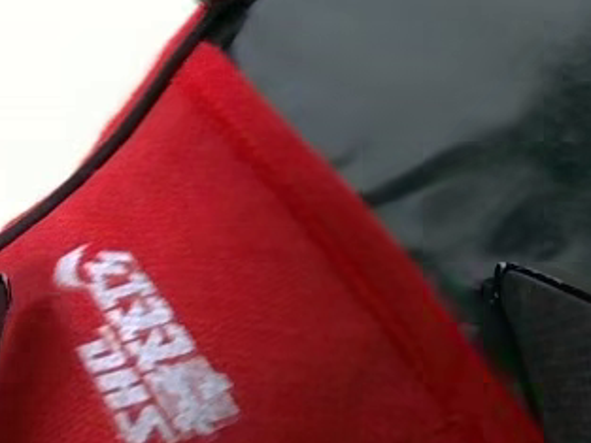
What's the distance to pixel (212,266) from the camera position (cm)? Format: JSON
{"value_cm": 10.6}
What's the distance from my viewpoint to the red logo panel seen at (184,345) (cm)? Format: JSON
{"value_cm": 10.1}
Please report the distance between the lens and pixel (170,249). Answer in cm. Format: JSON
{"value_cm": 10.8}
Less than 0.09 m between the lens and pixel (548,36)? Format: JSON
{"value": false}
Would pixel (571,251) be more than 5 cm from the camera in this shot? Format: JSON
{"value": true}
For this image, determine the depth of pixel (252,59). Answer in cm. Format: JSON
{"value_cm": 12.5}
